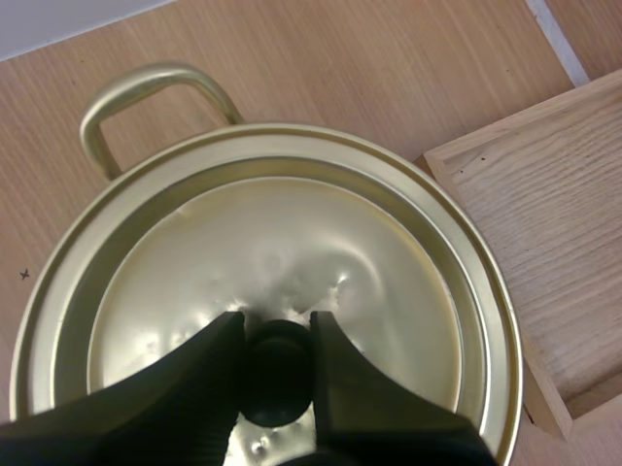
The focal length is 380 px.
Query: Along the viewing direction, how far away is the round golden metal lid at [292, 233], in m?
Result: 0.140 m.
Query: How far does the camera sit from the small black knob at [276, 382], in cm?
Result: 11.4 cm.
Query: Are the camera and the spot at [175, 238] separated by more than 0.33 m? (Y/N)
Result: N.
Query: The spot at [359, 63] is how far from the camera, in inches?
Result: 8.9 in.
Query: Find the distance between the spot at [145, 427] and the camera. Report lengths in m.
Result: 0.062 m.
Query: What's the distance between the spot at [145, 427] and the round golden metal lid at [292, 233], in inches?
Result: 3.4 in.
